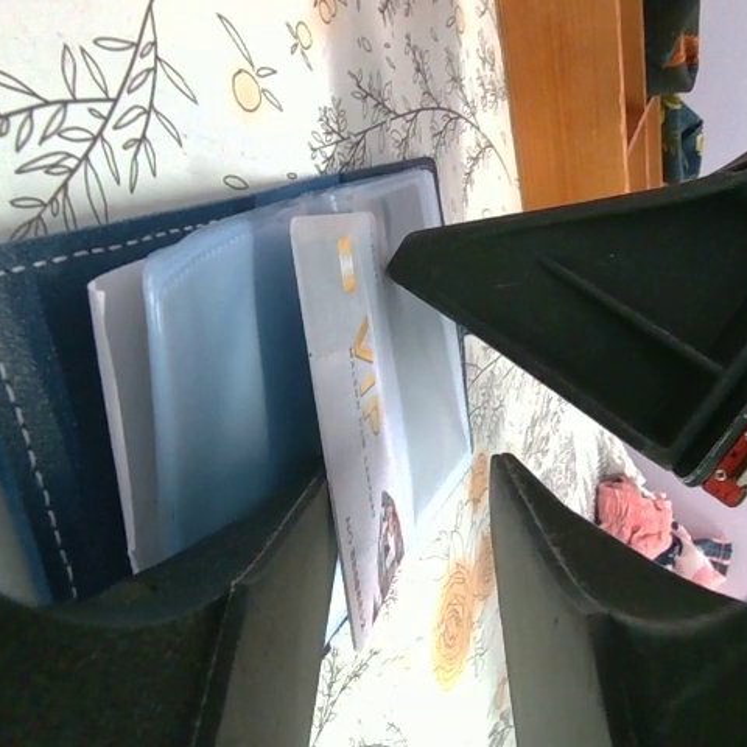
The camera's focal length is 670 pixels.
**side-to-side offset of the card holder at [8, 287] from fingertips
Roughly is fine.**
Left by 5cm.

